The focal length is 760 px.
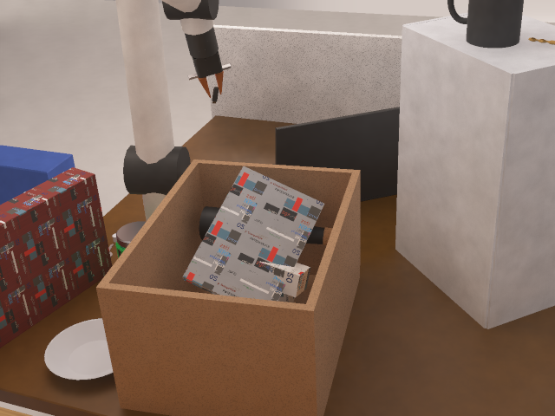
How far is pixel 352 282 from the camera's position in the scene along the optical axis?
1308 mm

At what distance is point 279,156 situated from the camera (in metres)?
1.51

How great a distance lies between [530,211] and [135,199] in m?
0.89

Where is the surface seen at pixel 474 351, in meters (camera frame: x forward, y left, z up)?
(1.210, -0.313, -0.228)

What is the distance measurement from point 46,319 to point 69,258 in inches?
4.44

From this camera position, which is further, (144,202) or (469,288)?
(144,202)

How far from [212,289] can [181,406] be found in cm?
18.3

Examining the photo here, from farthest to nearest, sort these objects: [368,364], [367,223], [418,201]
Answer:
[367,223], [418,201], [368,364]

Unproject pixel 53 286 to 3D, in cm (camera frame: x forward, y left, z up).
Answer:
(134.1, 39.4, -13.8)

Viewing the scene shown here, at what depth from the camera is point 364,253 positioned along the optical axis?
1473 mm

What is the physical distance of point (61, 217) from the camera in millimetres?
1316

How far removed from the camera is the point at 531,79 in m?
1.06

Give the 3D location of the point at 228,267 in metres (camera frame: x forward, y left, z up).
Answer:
(1.204, 0.077, -0.094)

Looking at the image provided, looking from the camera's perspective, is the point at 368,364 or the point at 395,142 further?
the point at 395,142

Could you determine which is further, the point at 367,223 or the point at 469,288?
the point at 367,223

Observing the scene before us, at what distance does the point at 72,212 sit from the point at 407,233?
1.996ft

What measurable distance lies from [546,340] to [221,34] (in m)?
1.17

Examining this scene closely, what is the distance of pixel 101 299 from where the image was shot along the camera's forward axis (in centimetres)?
104.0

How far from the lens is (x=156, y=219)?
118.7 centimetres

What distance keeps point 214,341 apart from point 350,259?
327 millimetres

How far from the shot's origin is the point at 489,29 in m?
1.13

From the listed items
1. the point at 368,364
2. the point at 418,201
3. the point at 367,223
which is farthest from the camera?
the point at 367,223

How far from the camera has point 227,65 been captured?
5.781 ft
